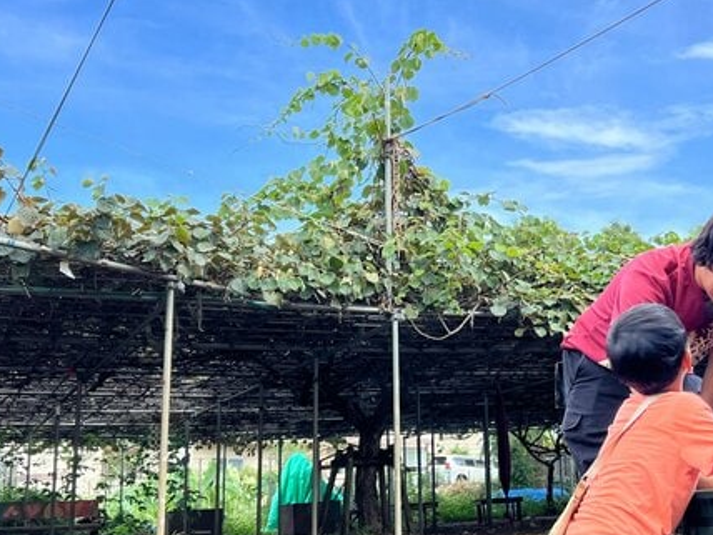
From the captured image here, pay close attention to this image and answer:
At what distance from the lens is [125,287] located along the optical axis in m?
7.52

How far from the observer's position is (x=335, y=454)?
14056 mm

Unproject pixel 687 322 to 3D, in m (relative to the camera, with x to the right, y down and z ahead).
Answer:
(1.06, 0.18, 2.96)

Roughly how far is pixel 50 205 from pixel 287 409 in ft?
33.5

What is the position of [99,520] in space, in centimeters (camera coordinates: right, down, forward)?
(-333, 333, 1316)

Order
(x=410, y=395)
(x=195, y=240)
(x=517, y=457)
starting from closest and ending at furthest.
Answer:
1. (x=195, y=240)
2. (x=410, y=395)
3. (x=517, y=457)

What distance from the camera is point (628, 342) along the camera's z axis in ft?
8.21

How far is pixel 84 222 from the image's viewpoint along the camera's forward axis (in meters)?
6.65

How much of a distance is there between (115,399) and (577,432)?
40.4 ft

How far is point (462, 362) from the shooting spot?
11.6 m

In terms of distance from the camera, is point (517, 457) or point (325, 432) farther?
point (517, 457)

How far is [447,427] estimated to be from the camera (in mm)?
19794

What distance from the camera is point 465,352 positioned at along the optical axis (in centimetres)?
1072

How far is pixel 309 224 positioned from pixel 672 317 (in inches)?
224

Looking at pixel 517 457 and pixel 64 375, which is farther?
pixel 517 457

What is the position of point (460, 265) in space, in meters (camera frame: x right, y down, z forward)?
(0.92, -0.01, 8.37)

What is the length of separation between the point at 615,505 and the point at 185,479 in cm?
1180

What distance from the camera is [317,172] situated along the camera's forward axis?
399 inches

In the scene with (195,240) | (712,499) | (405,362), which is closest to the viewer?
(712,499)

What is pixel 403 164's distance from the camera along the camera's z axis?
9.51 m

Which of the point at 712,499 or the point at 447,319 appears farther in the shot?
the point at 447,319

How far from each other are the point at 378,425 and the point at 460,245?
206 inches

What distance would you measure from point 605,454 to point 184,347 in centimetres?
807
